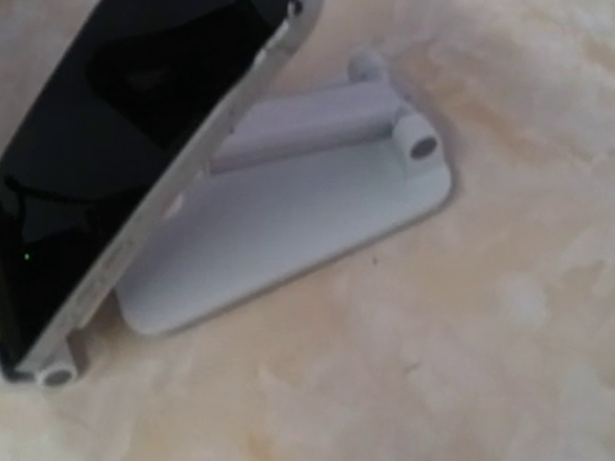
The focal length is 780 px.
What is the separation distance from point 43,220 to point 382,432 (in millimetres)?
110

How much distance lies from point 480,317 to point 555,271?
2.7cm

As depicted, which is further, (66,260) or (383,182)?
(383,182)

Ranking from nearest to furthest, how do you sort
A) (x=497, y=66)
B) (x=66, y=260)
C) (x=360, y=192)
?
(x=66, y=260), (x=360, y=192), (x=497, y=66)

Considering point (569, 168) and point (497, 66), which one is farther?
point (497, 66)

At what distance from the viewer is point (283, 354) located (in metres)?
0.23

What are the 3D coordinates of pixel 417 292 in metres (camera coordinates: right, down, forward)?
(0.032, 0.018, 0.229)

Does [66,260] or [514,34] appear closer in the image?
[66,260]

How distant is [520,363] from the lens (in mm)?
210

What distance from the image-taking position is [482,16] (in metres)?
0.29

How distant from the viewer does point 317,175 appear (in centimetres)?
25.9

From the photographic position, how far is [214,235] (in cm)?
25.3

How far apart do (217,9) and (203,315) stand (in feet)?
0.33

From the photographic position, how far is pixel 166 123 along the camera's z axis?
0.18m

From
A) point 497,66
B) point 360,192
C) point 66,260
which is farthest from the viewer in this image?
point 497,66

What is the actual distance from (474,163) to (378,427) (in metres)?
0.09

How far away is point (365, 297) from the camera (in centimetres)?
23.1

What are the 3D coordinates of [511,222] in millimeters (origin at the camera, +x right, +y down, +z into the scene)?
(62, -2, 236)

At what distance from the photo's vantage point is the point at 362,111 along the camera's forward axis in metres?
0.23

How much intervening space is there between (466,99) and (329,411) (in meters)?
0.12

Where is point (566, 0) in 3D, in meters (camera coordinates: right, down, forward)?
(0.099, -0.087, 0.284)

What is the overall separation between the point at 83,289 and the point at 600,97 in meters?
0.18

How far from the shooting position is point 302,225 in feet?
0.82
